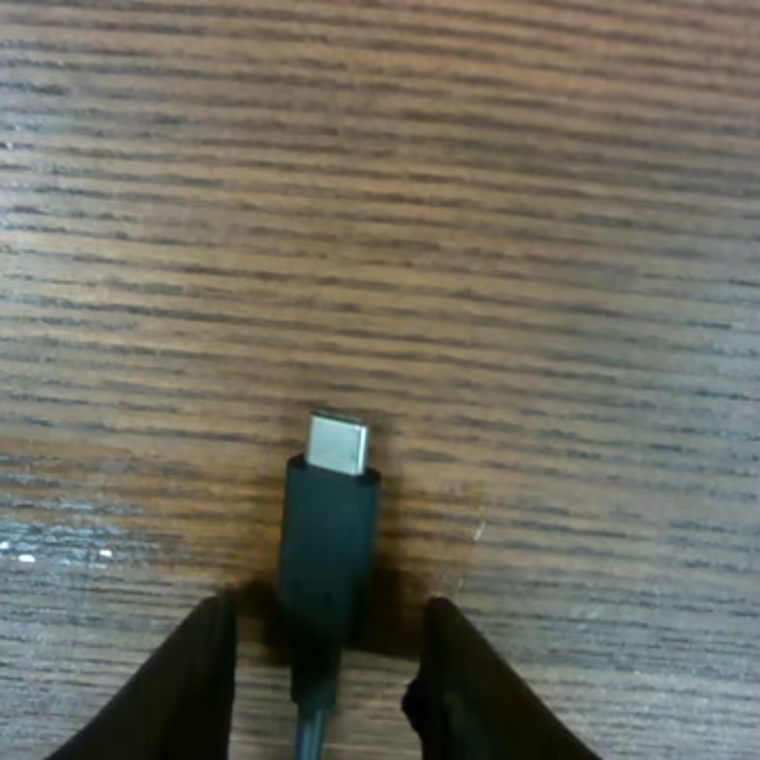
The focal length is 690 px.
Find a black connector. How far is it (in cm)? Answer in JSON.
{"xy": [332, 484], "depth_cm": 8.8}
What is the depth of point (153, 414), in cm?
9.0
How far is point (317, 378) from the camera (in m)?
0.090
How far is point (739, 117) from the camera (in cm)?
8.3
